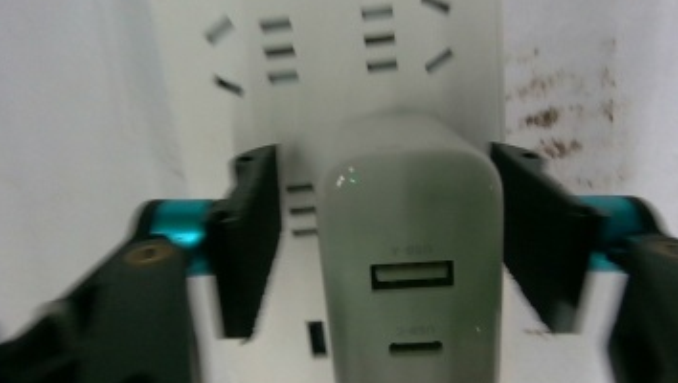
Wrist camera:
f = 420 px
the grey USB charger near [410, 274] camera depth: 74 mm
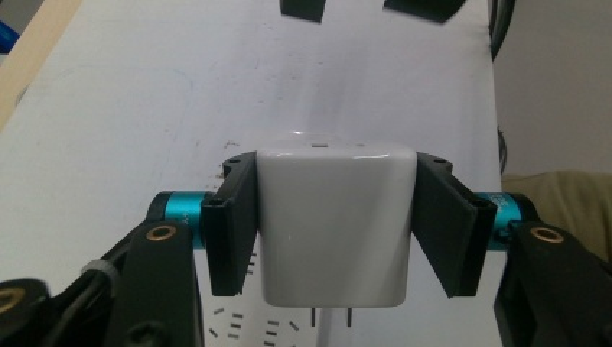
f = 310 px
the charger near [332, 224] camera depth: 94 mm
